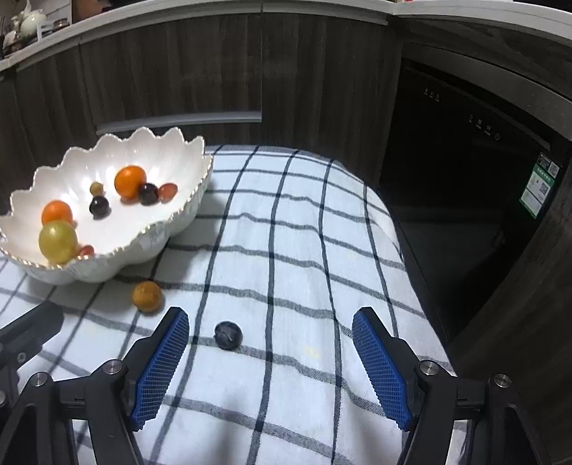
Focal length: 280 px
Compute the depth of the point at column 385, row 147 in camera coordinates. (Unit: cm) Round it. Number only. 86
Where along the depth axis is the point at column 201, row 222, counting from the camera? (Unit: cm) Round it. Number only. 32
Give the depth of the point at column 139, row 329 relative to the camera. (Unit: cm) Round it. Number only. 20
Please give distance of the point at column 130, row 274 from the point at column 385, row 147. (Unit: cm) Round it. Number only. 84
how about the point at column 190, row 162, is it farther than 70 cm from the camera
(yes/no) no
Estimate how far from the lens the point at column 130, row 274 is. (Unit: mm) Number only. 249
